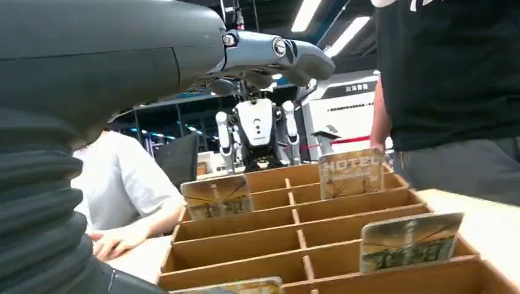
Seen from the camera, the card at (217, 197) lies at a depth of 20.9 cm.
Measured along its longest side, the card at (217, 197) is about 5.0 cm.
